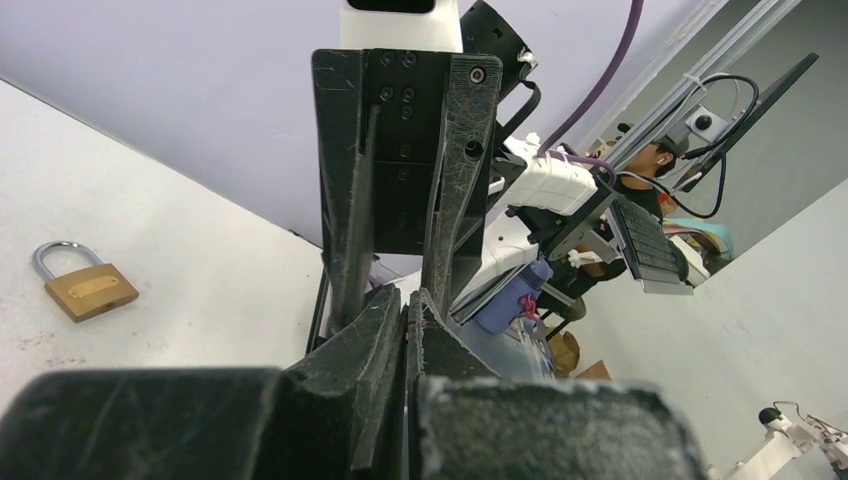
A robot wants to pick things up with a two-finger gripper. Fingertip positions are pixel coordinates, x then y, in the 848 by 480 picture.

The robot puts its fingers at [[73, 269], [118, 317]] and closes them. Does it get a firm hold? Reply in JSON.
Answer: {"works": true}

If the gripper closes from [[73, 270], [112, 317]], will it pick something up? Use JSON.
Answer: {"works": true}

